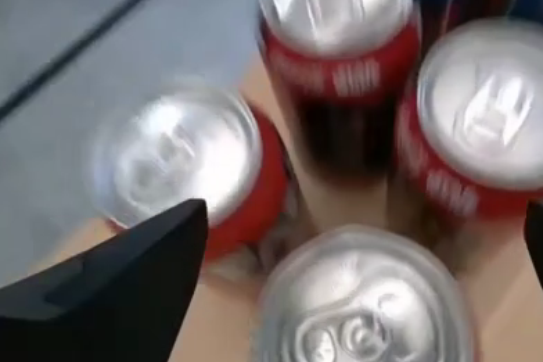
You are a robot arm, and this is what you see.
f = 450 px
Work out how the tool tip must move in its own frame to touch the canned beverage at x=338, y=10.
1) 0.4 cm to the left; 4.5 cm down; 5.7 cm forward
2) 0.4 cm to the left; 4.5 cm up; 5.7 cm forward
2
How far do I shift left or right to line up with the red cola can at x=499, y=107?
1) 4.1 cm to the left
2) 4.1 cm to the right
2
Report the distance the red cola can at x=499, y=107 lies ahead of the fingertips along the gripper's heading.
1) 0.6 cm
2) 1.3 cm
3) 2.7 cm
3
